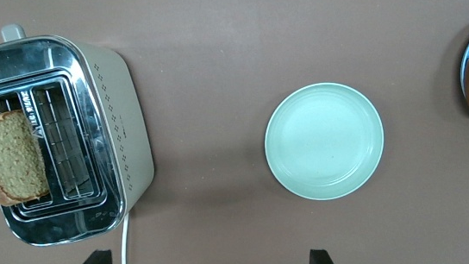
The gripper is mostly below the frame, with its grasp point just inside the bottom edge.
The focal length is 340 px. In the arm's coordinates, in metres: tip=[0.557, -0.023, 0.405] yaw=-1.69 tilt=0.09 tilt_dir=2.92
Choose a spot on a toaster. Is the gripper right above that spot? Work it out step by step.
Toaster: pixel (73, 91)
Going straight down, the gripper lands at: (229, 124)
Offset right in the image ≈ -0.174 m
Offset up in the image ≈ 0.071 m
Image right, in the arm's axes = (cos(yaw), sin(yaw)) = (cos(-1.69), sin(-1.69)) = (-0.119, -0.993)
Image up, in the arm's axes = (-sin(yaw), cos(yaw)) = (0.993, -0.119)
Move = offset right × image right + offset up × image up = -0.174 × (-0.119, -0.993) + 0.071 × (0.993, -0.119) = (0.091, 0.164) m
New position = tip + move = (0.557, -0.023) + (0.091, 0.164) = (0.648, 0.141) m
Length of the move = √(0.091² + 0.164²) = 0.188 m
Lined up (within 0.02 m)? 0.188 ≥ 0.02, so no
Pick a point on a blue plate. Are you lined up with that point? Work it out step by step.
Blue plate: pixel (325, 130)
Going straight down, the gripper lands at: (229, 124)
Offset right in the image ≈ 0.164 m
Offset up in the image ≈ -0.014 m
Image right, in the arm's axes = (cos(yaw), sin(yaw)) = (cos(-1.69), sin(-1.69)) = (-0.119, -0.993)
Image up, in the arm's axes = (-sin(yaw), cos(yaw)) = (0.993, -0.119)
Move = offset right × image right + offset up × image up = 0.164 × (-0.119, -0.993) + (-0.014) × (0.993, -0.119) = (-0.033, -0.161) m
New position = tip + move = (0.557, -0.023) + (-0.033, -0.161) = (0.524, -0.184) m
Length of the move = √((-0.033)² + (-0.161)²) = 0.164 m
Lined up (within 0.02 m)? 0.164 ≥ 0.02, so no
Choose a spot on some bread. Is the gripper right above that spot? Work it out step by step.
Bread: pixel (3, 147)
Going straight down, the gripper lands at: (229, 124)
Offset right in the image ≈ -0.248 m
Offset up in the image ≈ 0.012 m (measured parallel to the ground, though from here the point appears below the landing spot)
Image right, in the arm's axes = (cos(yaw), sin(yaw)) = (cos(-1.69), sin(-1.69)) = (-0.119, -0.993)
Image up, in the arm's axes = (-sin(yaw), cos(yaw)) = (0.993, -0.119)
Move = offset right × image right + offset up × image up = -0.248 × (-0.119, -0.993) + 0.012 × (0.993, -0.119) = (0.041, 0.245) m
New position = tip + move = (0.557, -0.023) + (0.041, 0.245) = (0.598, 0.222) m
Length of the move = √(0.041² + 0.245²) = 0.248 m
Lined up (within 0.02 m)? 0.248 ≥ 0.02, so no
